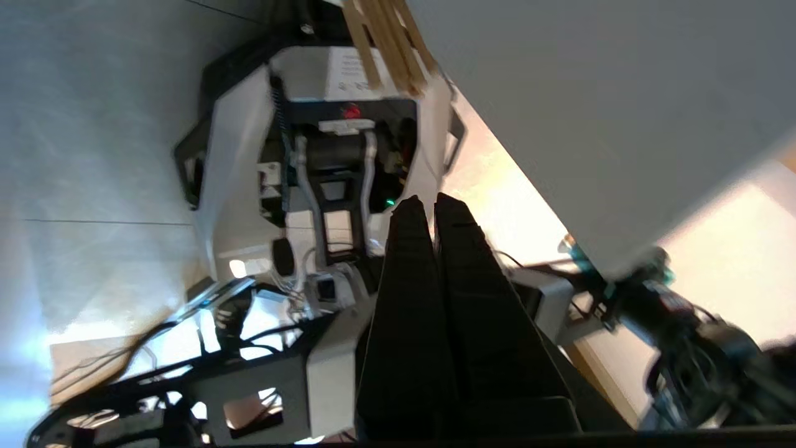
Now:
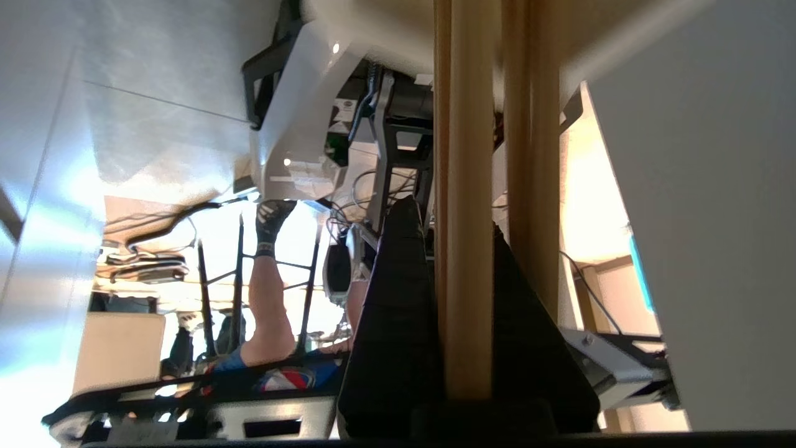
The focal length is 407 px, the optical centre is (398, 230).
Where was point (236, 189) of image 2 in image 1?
[189, 299]
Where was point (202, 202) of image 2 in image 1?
[156, 325]
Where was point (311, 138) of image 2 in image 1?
[247, 207]
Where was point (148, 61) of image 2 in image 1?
[84, 186]
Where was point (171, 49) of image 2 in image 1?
[105, 170]
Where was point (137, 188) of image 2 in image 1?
[84, 328]
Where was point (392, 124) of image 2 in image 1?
[315, 177]
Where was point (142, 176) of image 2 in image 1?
[89, 311]
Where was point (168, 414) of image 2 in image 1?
[151, 405]
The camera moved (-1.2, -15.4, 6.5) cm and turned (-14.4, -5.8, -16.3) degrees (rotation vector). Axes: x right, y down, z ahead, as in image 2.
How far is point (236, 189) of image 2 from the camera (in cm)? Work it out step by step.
In image 1: (189, 299)
Lens distortion: small
With the camera's turn undone = (189, 299) rotated by (14.4, 5.8, 16.3) degrees = (241, 143)
Parallax in y = 143 - 189 = -46 px
Pixels from centre = 143 - 230 = -87 px
Depth = (focal length · move down - pixels from centre · move ahead) / parallax = (407 · (-15.4) - (-87) · 6.5) / (-46) = (-6267.8 - (-565.5)) / (-46) = -5702.3 / (-46) = 124.0 cm
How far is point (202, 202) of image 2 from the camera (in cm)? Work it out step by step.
In image 1: (156, 325)
Lens distortion: small
With the camera's turn undone = (156, 325) rotated by (14.4, 5.8, 16.3) degrees = (208, 159)
Parallax in y = 159 - 202 = -43 px
Pixels from centre = 159 - 230 = -71 px
Depth = (focal length · move down - pixels from centre · move ahead) / parallax = (407 · (-15.4) - (-71) · 6.5) / (-43) = (-6267.8 - (-461.5)) / (-43) = -5806.3 / (-43) = 135.0 cm
